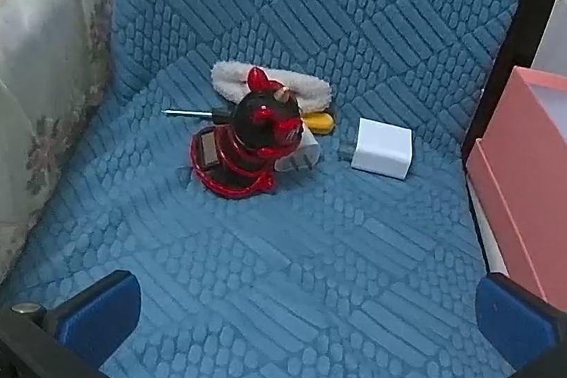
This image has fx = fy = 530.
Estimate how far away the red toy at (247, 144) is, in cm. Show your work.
Actual span ≈ 10.1 cm
Opposite edges: (209, 189), (292, 94)
Apparent span = √((292 − 209)² + (189 − 94)²) = 126 px
Depth = focal length × actual span / apparent span = 530 × 10.1 / 126 = 42.5 cm
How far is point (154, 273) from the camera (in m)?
0.353
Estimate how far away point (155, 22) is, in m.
0.449
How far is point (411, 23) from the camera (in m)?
0.451
